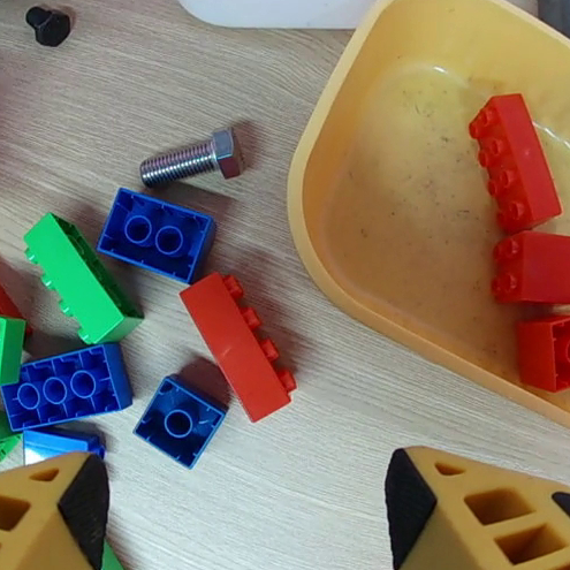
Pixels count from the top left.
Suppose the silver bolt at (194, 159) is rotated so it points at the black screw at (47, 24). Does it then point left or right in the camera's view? Left
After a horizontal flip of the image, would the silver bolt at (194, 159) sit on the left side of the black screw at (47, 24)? Yes
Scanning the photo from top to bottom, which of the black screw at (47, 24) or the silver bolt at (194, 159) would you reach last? The silver bolt
